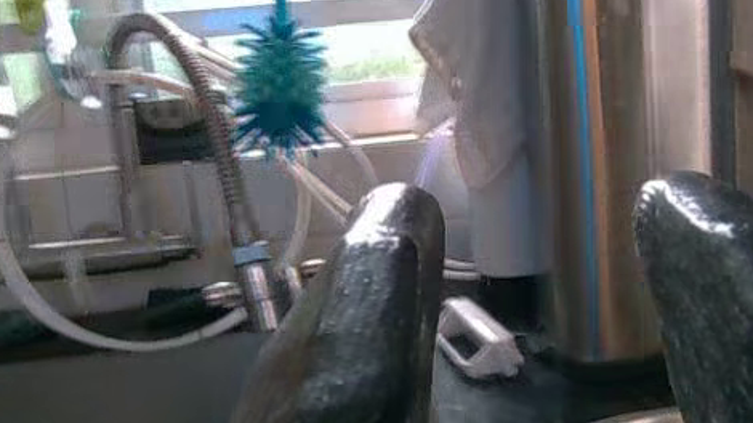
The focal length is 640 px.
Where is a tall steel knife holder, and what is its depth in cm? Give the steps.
Position in the image: (628, 93)
Edges: (533, 165), (734, 152)
Size in the image = sqrt((734 - 533)^2 + (165 - 152)^2) = 201 px
Physical size: about 11.4 cm
Depth = focal length * physical size / size in the image = 640 * 11.4 / 201 = 36.3 cm
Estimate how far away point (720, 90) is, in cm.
35.1
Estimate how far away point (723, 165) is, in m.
0.358
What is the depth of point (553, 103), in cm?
36.8
